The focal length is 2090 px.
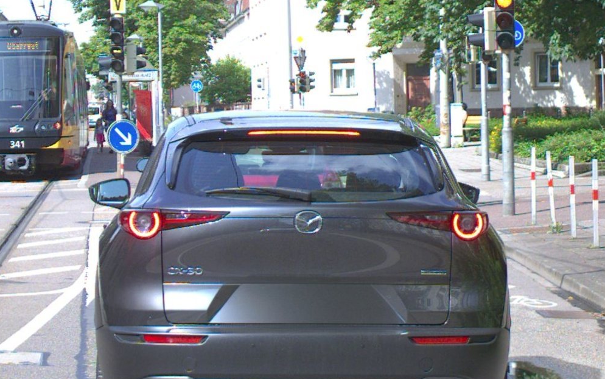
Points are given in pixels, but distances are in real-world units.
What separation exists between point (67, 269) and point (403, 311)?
11.6 m

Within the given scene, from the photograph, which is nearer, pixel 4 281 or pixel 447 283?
pixel 447 283

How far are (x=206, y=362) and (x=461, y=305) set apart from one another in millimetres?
1071

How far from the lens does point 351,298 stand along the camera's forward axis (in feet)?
27.9

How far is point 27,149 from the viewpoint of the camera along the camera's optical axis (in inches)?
1791

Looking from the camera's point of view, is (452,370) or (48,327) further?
(48,327)

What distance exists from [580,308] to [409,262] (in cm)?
854

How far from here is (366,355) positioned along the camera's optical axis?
8.41m

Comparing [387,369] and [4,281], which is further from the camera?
[4,281]

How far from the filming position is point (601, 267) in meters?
19.2

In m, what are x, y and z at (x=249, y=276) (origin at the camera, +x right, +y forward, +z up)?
(-0.22, 8.46, -0.35)

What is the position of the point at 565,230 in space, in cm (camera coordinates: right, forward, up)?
(305, 2423, -46)

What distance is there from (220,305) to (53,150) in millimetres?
37147

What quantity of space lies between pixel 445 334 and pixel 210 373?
96 centimetres

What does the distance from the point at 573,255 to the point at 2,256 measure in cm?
582

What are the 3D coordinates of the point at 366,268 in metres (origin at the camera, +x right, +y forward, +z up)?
(0.26, 8.45, -0.32)

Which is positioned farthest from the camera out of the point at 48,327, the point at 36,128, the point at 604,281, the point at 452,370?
the point at 36,128

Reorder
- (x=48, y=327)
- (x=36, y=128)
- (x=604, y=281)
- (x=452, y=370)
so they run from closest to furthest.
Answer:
(x=452, y=370)
(x=48, y=327)
(x=604, y=281)
(x=36, y=128)

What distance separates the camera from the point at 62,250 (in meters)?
22.3

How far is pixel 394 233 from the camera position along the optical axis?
852 cm

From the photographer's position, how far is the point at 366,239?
8.46 metres

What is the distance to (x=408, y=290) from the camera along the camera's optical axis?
8536mm

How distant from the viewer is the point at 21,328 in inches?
575
